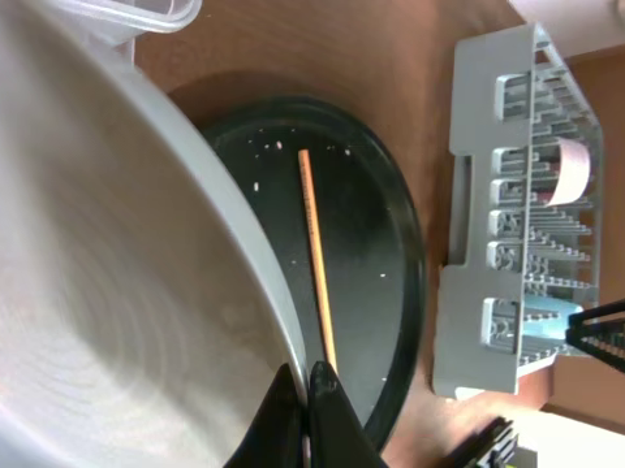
**Question:** camera to the spot at x=362, y=267 distance pls
(A) 25.7 centimetres (B) 43.3 centimetres (C) 122.4 centimetres (D) 72.8 centimetres
**Answer:** B

**Question:** Find the distance between the spot at x=344, y=238 and the camera.
(A) 63.4 centimetres (B) 26.4 centimetres (C) 98.2 centimetres (D) 40.9 centimetres
**Answer:** D

**Question:** Estimate, in the real 3D scene, the distance from the spot at x=276, y=35 to the spot at x=362, y=267.
(A) 12.3 centimetres (B) 80.5 centimetres (C) 23.0 centimetres (D) 43.0 centimetres
**Answer:** C

**Question:** Tell me which of the spot at x=276, y=35 and the spot at x=177, y=39 is more distant from the lens.
(A) the spot at x=276, y=35 (B) the spot at x=177, y=39
**Answer:** A

